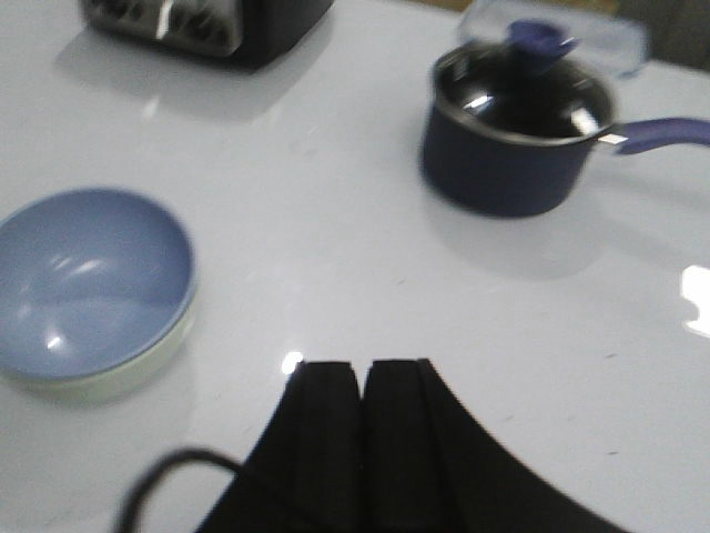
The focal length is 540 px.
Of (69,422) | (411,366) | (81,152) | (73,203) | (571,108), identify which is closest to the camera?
(411,366)

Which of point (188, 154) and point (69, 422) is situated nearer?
point (69, 422)

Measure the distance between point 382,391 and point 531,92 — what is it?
1.483 feet

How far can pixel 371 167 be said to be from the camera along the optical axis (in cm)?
56.9

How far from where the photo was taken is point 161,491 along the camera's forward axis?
0.328m

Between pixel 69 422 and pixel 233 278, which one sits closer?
pixel 69 422

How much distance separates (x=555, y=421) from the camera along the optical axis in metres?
0.380

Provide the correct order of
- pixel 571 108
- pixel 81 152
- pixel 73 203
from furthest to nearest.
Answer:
pixel 81 152 > pixel 571 108 > pixel 73 203

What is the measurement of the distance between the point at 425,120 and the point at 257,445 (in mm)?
593

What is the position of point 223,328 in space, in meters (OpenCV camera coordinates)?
(-0.096, 0.056, 0.412)

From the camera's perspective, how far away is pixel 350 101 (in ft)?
2.150

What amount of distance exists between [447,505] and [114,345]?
348mm

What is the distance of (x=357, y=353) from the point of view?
15.98 inches

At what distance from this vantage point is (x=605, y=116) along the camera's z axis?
489 mm

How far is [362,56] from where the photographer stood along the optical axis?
736 millimetres

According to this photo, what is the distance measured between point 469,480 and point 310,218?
43.6 centimetres

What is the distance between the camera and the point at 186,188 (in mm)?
522

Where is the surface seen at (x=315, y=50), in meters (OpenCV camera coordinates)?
(-0.048, -0.271, 0.733)

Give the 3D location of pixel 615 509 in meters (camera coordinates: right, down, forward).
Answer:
(0.163, 0.158, 0.341)

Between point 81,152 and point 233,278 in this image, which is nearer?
point 233,278

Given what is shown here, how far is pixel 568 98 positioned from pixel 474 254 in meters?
0.166

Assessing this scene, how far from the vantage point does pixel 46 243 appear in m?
0.381

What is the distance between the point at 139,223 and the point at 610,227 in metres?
0.426
